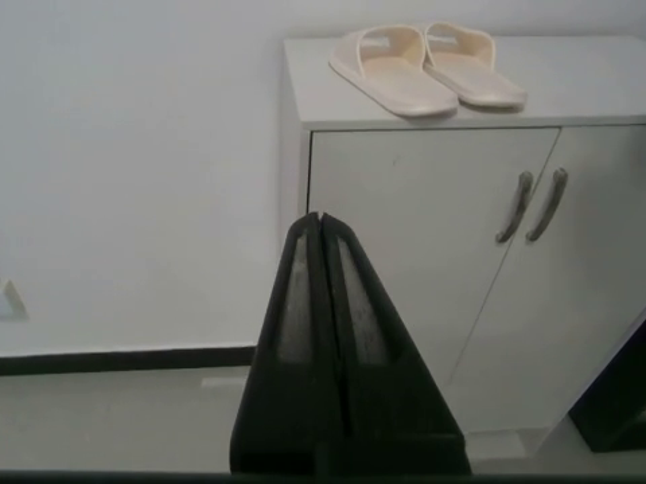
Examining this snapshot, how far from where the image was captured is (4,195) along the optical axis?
1.914 ft

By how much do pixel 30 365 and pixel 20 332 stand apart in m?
0.086

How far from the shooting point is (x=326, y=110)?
35.1 cm

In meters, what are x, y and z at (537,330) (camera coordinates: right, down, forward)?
(0.265, 0.110, 0.567)

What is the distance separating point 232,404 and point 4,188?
21.08 inches

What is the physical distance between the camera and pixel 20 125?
20.83 inches

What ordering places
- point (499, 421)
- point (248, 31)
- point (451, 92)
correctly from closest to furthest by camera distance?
point (451, 92) < point (248, 31) < point (499, 421)

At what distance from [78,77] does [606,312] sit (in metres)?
0.705

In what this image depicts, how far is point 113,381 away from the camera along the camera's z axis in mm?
834

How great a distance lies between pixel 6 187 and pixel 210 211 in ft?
0.944

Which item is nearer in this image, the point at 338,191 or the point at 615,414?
the point at 338,191

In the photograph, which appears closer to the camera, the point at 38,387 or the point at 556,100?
the point at 556,100

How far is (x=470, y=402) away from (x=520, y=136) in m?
0.441

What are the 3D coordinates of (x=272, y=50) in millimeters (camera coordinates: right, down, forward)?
(-63, -234, 533)

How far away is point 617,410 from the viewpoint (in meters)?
0.785

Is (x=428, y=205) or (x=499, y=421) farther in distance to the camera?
(x=499, y=421)

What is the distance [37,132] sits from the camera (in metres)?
0.539

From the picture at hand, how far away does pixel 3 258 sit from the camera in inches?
25.51

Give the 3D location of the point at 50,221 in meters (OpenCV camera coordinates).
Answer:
(-0.409, -0.032, 0.621)

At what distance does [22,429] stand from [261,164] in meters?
0.668

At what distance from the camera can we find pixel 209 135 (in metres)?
0.583

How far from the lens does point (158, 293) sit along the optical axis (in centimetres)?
74.8

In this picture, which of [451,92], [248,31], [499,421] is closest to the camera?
[451,92]
